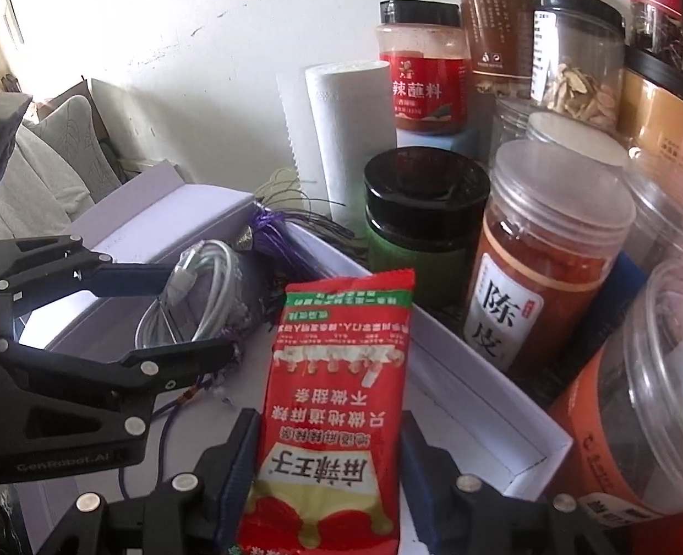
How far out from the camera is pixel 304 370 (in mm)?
120

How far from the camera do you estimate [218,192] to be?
0.26 metres

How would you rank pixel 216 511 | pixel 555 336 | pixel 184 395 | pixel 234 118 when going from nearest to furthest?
pixel 216 511, pixel 555 336, pixel 184 395, pixel 234 118

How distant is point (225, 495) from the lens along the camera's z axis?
0.221 feet

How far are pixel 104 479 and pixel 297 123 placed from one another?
26.9 centimetres

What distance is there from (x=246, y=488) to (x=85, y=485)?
0.17 m

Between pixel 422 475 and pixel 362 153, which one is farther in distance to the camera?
pixel 362 153

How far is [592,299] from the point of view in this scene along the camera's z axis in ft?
0.37

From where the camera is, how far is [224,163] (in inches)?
22.36

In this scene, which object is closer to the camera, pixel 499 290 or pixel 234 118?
pixel 499 290

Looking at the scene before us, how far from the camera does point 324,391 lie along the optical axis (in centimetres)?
11.3

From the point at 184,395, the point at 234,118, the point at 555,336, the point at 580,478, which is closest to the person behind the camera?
the point at 580,478

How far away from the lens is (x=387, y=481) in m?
0.09

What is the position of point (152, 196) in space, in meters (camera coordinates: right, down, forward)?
(-0.233, -0.109, 0.370)

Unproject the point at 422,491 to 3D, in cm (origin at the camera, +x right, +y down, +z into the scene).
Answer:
(2.2, 5.5, 7.3)

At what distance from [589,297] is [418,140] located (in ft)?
0.60

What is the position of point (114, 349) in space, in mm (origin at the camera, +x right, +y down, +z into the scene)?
(-156, 45, 191)

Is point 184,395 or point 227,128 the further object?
point 227,128

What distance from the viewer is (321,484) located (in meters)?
0.09

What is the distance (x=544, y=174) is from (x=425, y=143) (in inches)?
5.97

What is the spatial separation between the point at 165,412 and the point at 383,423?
14.9 cm

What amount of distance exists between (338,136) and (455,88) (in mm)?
102

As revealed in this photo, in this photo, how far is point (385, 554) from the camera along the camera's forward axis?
76 mm
